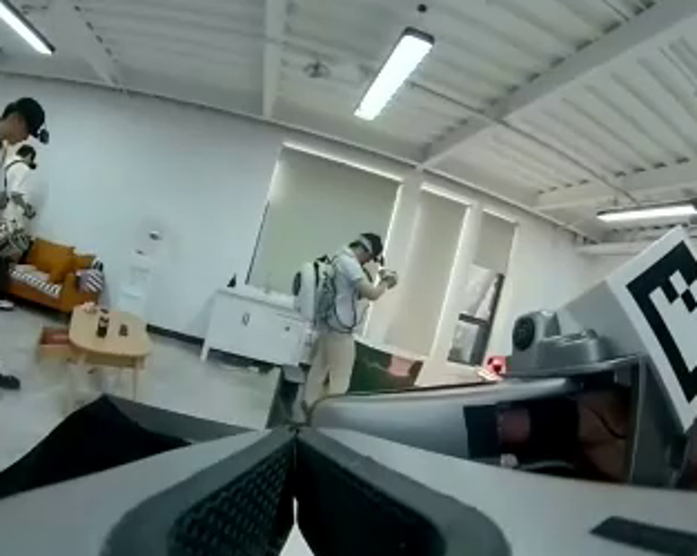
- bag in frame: Yes.
